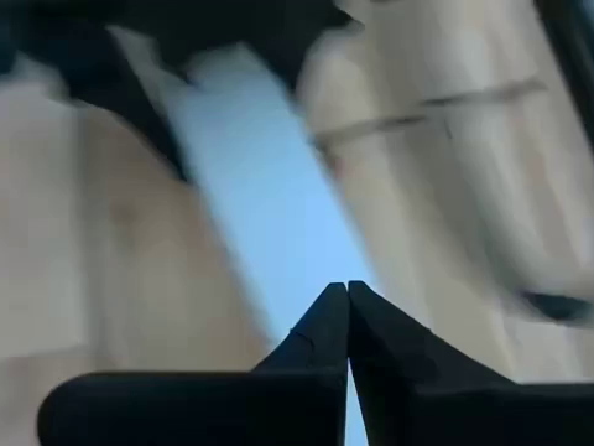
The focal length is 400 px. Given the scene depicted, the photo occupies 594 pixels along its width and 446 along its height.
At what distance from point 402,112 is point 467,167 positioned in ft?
0.187

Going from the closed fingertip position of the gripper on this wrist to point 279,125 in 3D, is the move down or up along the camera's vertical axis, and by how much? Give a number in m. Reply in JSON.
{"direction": "up", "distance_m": 0.065}

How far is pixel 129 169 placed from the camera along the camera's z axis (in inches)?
8.14

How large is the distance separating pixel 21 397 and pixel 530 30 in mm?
410

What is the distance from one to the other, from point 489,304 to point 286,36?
0.188 metres

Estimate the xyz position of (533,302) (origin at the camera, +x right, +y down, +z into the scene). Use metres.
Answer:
(0.149, 0.050, 0.248)

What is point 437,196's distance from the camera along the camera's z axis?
0.253 meters

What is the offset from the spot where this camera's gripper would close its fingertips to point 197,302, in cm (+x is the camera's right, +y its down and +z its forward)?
(-6.1, 1.9, 8.4)

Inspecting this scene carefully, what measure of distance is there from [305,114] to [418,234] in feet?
0.326

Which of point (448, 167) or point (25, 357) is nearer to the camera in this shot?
point (25, 357)

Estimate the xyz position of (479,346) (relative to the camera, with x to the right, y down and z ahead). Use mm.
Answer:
(104, 70, 225)

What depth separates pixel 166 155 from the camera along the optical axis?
0.590 feet

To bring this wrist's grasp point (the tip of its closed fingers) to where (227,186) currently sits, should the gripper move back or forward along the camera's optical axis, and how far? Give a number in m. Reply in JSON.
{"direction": "forward", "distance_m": 0.073}

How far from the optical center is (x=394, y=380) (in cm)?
6.5

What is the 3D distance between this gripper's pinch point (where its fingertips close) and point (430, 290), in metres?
0.138

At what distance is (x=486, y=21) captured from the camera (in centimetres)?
31.0

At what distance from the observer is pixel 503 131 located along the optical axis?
0.283 metres

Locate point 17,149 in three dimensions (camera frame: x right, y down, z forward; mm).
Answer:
(-135, -36, 196)

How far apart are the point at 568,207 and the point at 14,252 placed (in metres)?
0.333

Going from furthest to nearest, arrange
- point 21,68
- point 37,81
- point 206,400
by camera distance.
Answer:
point 37,81 > point 21,68 > point 206,400

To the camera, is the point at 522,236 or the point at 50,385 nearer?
the point at 50,385

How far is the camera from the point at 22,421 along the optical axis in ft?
0.533

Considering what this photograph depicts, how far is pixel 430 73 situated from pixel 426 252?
0.428 feet

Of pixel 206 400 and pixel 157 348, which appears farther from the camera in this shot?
pixel 157 348

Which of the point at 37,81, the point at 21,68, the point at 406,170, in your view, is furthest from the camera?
the point at 406,170

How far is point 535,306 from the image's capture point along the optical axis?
247 mm

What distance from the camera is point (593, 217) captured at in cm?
28.1
